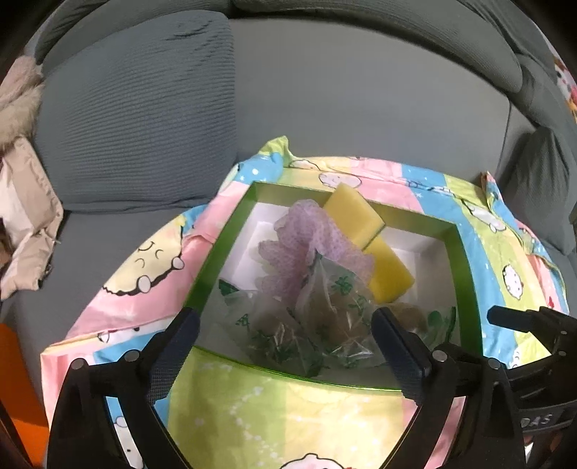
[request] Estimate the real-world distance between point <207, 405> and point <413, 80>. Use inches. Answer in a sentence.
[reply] From point <207, 405> to point <413, 80> it is 24.4 inches.
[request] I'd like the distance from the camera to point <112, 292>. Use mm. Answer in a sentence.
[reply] Along the camera's viewing axis, point <112, 292> is 212 millimetres out.
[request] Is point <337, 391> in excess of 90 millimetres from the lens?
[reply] yes
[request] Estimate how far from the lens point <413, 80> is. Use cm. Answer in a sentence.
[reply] Measured from the camera, point <413, 80> is 30.7 centimetres away.
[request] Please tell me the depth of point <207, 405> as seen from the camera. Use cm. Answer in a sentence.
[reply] Seen from the camera, point <207, 405> lies at a depth of 16.5 centimetres.
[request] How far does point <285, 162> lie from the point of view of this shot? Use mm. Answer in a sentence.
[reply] From the viewpoint of this photo, point <285, 162> is 426 millimetres away.
